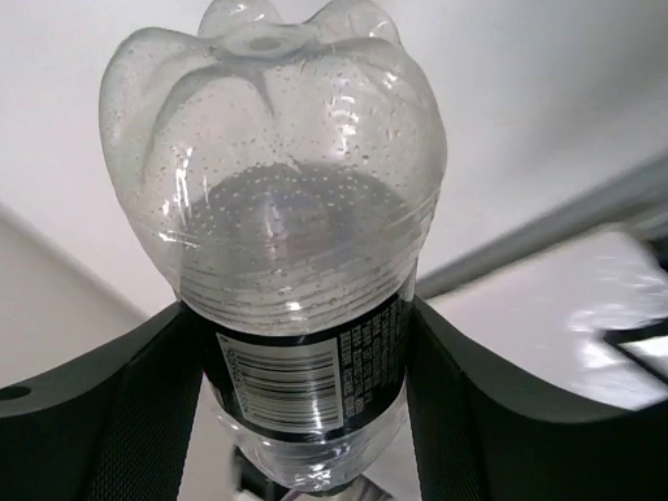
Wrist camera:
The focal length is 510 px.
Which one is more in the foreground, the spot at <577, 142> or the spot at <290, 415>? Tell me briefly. That would be the spot at <290, 415>.
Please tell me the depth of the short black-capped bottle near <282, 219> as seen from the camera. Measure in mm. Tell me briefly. 96 millimeters.
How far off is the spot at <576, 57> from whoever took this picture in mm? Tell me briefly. It's about 193 millimeters away.
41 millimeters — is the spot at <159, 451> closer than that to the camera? No.
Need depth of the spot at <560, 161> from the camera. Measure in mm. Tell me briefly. Approximately 232 millimeters.
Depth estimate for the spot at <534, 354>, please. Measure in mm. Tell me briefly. Roughly 354 millimeters from the viewpoint.
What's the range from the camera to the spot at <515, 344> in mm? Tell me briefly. 357 millimeters from the camera.
